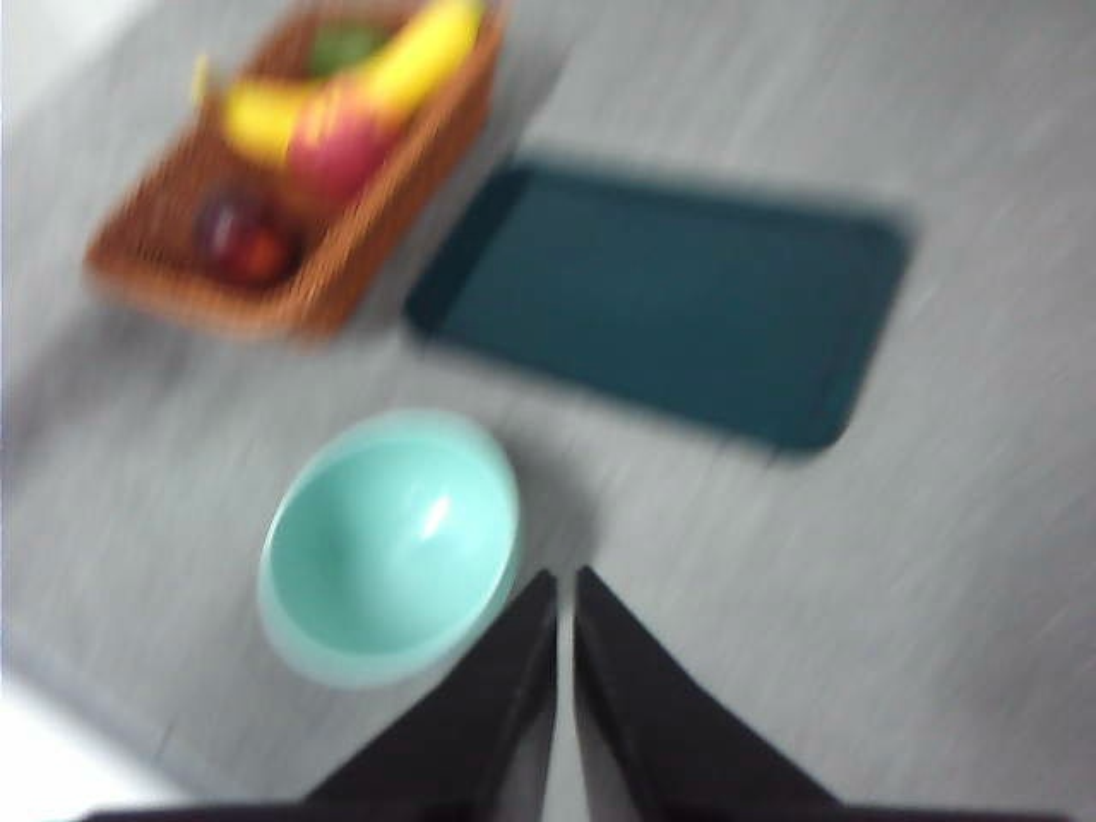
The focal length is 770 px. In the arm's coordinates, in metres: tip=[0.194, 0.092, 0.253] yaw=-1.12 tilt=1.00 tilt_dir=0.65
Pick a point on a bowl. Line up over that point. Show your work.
Bowl: pixel (389, 545)
Going straight down, the gripper lands at: (730, 803)
Gap right in the image ~ -0.156 m
Gap up in the image ~ 0.120 m
Image right, in the arm's axes = (cos(yaw), sin(yaw)) = (cos(-1.12), sin(-1.12)) = (0.436, -0.900)
Image up, in the arm's axes = (-sin(yaw), cos(yaw)) = (0.900, 0.436)
Move = gap right * image right + gap up * image up = -0.156 * (0.436, -0.900) + 0.120 * (0.900, 0.436) = (0.040, 0.193) m
New position = tip + move = (0.194, 0.092) + (0.040, 0.193) = (0.234, 0.285) m
Length of the move = sqrt(0.040**2 + 0.193**2) = 0.197 m
Lined up already (within 0.02 m)? 0.197 >= 0.02, so no
